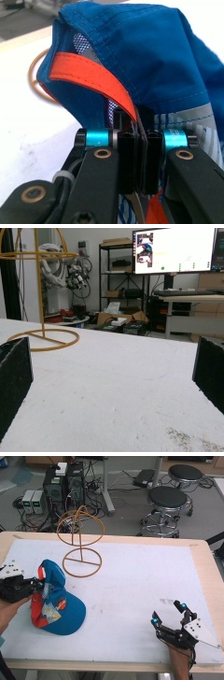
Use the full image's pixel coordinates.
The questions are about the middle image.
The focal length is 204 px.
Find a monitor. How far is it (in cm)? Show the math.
Position in the image: (174, 249)
Edge pixels: (132, 251), (212, 251)
Size in pixels = 212 - 132 = 80 px
Actual size ≈ 59.2 cm
Distance from the camera = focal length × actual size / size in pixels = 204 × 59.2 / 80 = 151.0 cm
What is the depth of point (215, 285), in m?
2.186
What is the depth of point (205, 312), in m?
2.426
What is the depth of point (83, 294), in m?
3.760
